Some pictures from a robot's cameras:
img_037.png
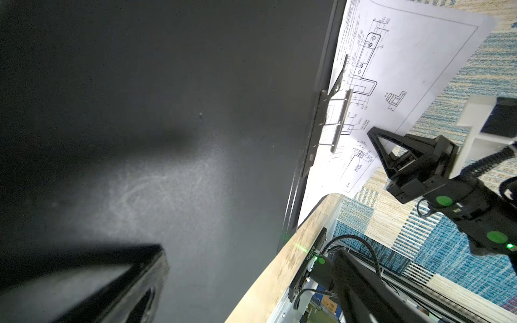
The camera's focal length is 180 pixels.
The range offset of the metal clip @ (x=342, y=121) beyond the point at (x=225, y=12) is 17.3 cm.
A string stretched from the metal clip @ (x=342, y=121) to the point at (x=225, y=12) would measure 21.9 cm.
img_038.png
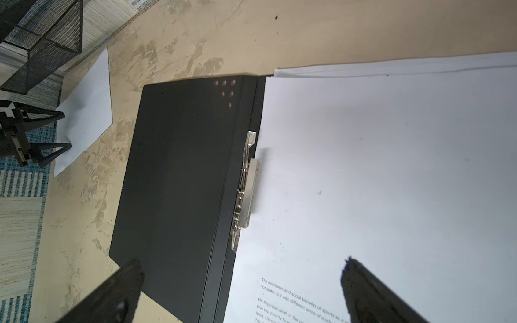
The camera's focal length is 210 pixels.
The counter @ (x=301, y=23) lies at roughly 24.3 cm from the camera.
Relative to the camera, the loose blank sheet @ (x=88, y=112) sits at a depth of 47.8 cm.
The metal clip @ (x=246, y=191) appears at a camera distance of 22.2 cm.
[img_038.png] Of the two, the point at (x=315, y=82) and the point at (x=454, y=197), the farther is the point at (x=315, y=82).
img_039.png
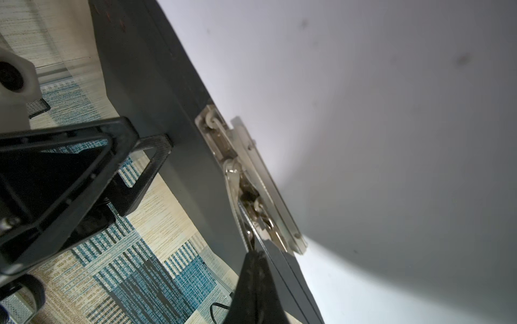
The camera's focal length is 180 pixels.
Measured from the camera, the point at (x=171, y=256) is 63.8 cm away.
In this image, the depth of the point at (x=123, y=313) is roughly 55.1 cm.
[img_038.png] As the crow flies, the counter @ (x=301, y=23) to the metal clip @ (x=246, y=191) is 19.3 cm.
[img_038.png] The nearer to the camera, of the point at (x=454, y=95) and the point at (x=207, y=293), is the point at (x=454, y=95).
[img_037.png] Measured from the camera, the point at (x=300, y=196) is 22.5 cm away.
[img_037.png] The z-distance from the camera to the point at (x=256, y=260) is 18.7 cm.
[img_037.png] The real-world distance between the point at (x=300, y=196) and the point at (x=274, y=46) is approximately 17.0 cm.
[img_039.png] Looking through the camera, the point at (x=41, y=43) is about 43.2 cm away.
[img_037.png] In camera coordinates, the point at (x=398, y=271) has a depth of 66.8 cm.
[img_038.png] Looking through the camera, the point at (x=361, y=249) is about 18.8 cm away.
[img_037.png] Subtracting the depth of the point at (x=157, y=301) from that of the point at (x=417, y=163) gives 17.2 cm.
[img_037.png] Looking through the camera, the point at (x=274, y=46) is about 9.8 cm away.
